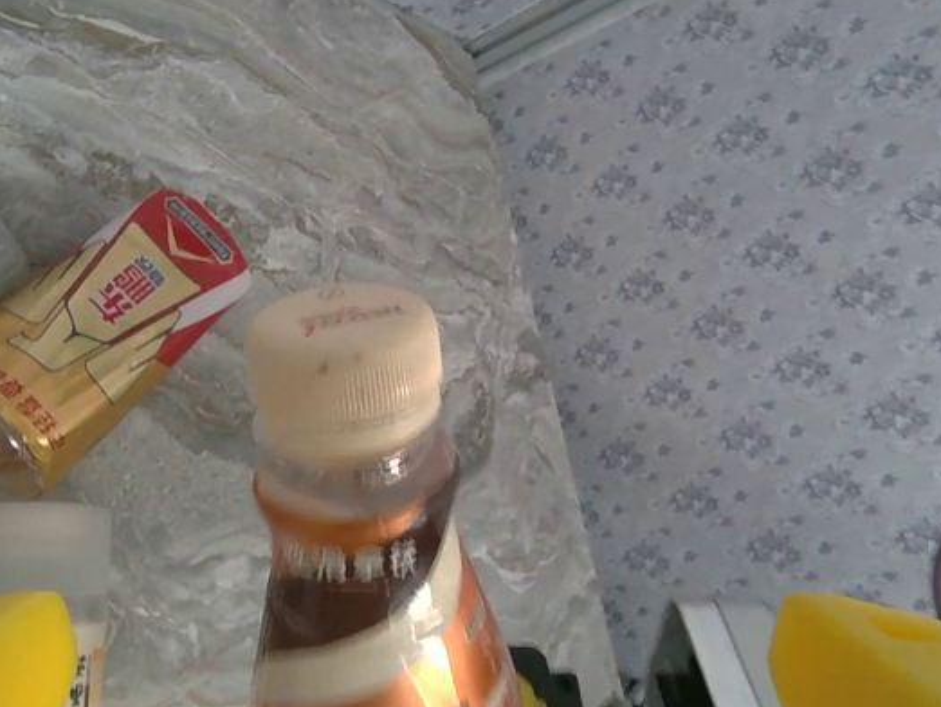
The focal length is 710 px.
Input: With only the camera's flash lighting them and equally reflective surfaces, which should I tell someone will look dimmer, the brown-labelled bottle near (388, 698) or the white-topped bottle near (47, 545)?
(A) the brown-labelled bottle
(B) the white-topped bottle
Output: B
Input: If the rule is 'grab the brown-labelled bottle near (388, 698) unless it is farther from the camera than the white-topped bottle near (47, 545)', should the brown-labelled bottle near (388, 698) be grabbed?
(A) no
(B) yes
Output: B
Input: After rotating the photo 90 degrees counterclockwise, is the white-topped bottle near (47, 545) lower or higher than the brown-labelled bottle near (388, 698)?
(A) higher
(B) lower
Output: B
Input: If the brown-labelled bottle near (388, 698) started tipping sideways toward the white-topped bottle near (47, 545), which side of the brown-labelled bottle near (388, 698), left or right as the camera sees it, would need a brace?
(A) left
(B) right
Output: A
